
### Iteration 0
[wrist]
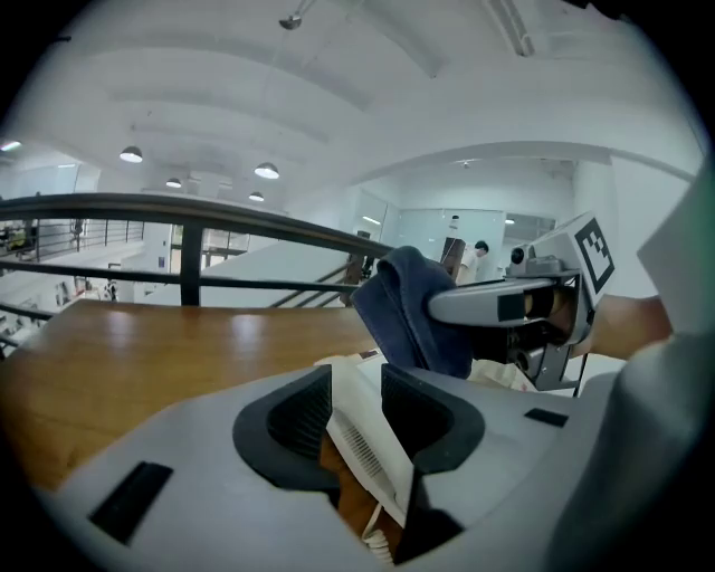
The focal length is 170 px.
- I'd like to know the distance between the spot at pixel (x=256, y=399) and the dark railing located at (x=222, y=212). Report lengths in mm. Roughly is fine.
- 558 mm
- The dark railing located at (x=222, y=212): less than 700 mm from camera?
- yes
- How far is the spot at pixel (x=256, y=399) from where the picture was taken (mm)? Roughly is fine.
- 61 mm
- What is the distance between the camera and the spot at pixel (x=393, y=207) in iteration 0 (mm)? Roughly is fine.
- 4753 mm
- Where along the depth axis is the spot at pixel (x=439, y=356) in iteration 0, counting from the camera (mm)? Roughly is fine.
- 139 mm

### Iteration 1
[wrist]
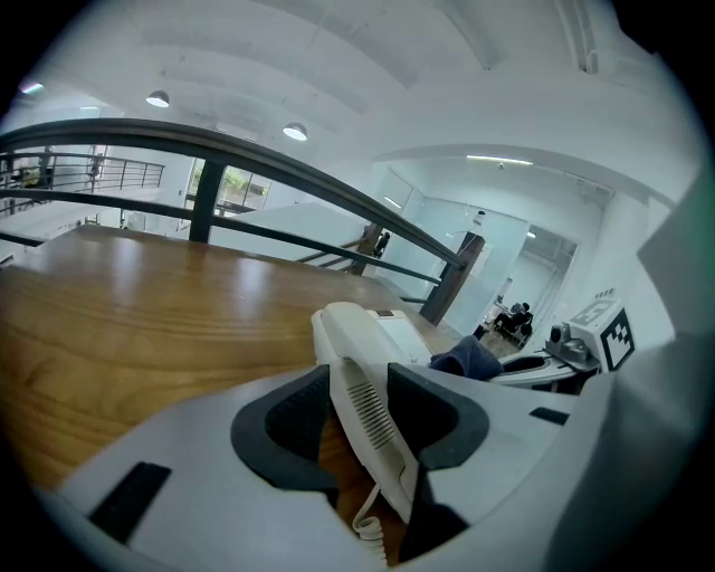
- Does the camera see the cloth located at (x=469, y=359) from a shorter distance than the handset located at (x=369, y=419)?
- no
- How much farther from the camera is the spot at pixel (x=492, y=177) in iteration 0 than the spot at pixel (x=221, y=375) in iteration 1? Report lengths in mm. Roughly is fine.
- 2650 mm
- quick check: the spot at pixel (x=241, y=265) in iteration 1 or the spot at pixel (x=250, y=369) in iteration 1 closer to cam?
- the spot at pixel (x=250, y=369) in iteration 1

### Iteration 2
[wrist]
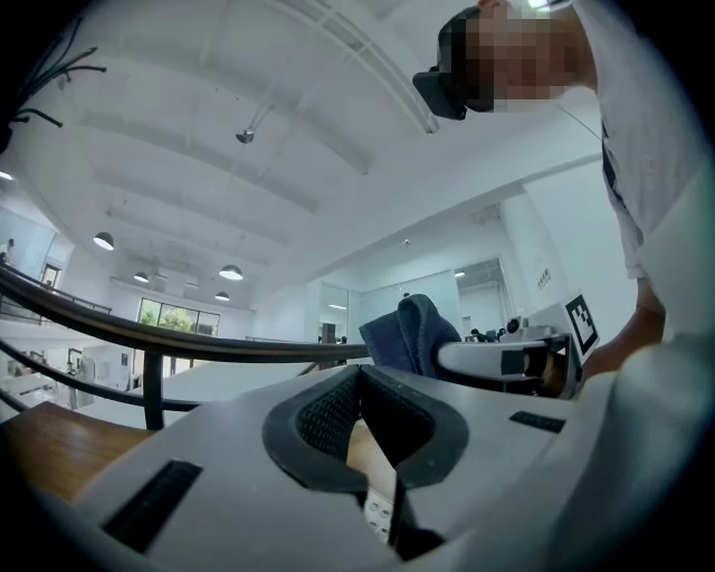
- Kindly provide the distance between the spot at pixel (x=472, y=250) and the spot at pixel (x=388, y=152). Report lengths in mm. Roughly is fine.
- 2857 mm
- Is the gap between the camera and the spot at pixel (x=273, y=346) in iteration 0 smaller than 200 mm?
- no
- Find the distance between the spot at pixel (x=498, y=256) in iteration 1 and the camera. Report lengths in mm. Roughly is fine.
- 2974 mm
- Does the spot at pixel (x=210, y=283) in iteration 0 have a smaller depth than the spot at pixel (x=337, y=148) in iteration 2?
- yes
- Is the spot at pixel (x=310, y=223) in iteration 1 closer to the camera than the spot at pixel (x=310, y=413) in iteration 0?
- no
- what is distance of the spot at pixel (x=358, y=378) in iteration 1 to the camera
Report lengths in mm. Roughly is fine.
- 134 mm
